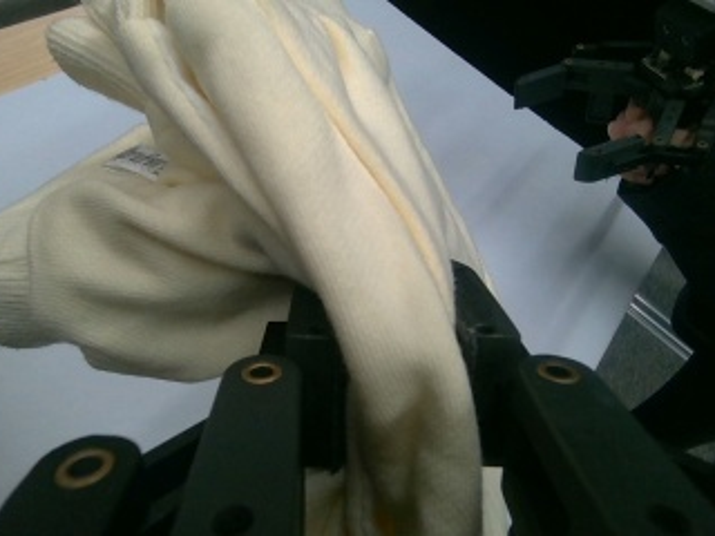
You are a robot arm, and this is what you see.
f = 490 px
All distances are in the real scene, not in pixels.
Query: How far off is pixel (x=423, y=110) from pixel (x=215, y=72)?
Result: 47.1 cm.
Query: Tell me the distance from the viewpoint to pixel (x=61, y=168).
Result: 35.6 cm.
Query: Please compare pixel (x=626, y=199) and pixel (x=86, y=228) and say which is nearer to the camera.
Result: Pixel (x=86, y=228).
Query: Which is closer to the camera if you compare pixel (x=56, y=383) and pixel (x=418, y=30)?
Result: Pixel (x=56, y=383).
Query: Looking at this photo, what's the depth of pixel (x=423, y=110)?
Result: 51.8 cm.
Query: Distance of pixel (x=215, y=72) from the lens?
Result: 7.7 cm.
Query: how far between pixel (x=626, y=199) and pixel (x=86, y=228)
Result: 42.2 cm.
